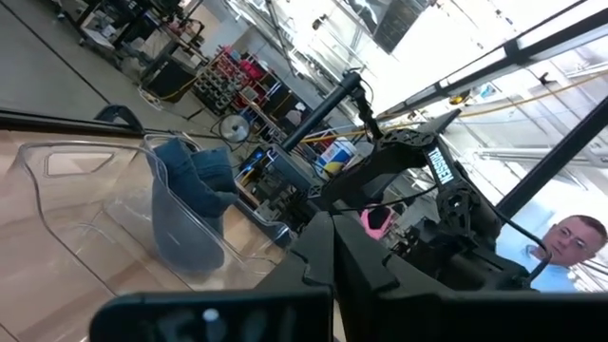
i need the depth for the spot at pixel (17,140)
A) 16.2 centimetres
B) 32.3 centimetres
B
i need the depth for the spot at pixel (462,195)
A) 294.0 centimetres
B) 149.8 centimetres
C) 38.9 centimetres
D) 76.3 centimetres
C
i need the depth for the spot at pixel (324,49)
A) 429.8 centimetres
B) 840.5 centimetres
A
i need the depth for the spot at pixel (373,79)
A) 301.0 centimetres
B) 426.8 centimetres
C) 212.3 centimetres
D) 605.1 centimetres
B
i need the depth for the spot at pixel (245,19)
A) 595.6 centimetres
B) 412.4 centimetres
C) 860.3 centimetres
B
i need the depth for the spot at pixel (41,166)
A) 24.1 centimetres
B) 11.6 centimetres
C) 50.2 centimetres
A
